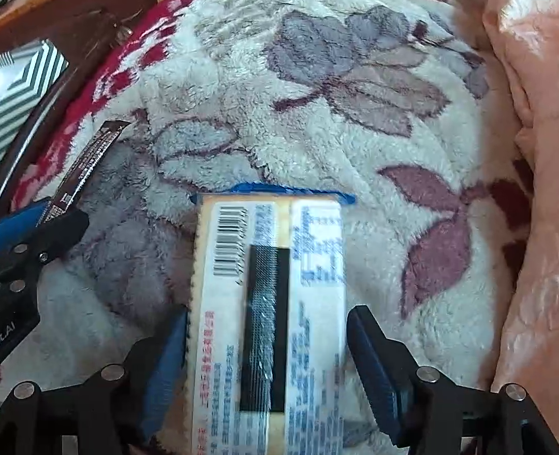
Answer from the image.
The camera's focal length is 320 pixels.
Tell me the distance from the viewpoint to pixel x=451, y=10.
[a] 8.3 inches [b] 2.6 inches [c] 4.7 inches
a
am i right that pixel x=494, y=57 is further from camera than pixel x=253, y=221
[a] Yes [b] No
a
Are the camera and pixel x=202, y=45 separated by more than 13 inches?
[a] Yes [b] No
b
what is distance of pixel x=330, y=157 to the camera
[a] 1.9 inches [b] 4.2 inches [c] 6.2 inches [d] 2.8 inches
c
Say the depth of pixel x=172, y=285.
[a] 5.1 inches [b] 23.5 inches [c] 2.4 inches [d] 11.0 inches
a
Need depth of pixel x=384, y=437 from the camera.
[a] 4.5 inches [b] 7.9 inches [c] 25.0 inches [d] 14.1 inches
a
